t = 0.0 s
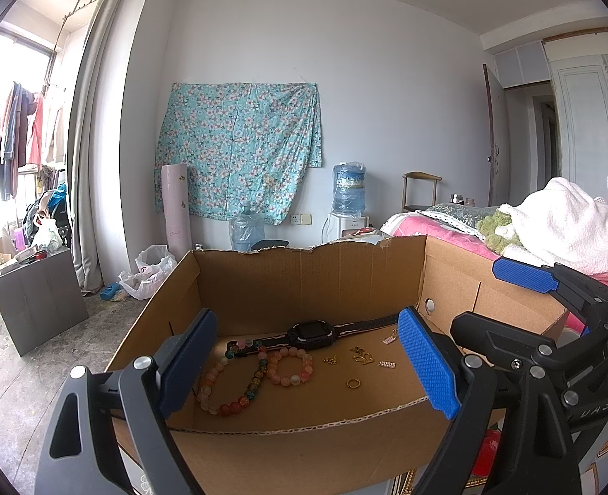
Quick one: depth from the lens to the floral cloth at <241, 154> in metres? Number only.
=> 2.12
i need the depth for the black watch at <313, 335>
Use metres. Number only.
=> 0.32
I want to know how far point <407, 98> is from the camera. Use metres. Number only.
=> 2.07
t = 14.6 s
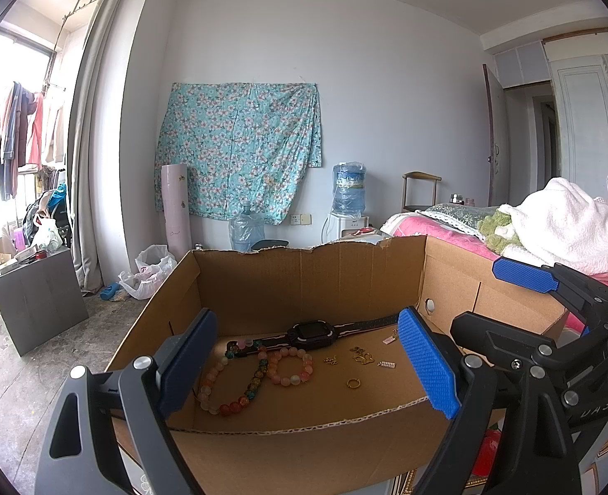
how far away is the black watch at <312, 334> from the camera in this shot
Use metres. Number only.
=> 0.26
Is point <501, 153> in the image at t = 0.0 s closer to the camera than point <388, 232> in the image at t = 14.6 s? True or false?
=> false
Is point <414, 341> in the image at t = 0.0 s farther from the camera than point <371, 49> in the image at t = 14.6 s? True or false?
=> false
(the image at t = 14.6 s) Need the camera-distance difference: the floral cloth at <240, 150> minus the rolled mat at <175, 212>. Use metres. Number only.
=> 0.32
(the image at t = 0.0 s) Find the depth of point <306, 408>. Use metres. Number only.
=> 0.22
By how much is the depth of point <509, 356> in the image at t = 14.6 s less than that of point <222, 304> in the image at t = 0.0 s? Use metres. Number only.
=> 0.26
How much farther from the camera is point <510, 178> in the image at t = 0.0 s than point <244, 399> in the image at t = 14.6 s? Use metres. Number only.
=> 2.05
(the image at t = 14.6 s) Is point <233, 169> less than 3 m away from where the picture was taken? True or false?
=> true
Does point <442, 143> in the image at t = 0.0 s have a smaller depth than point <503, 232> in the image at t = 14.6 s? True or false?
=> false
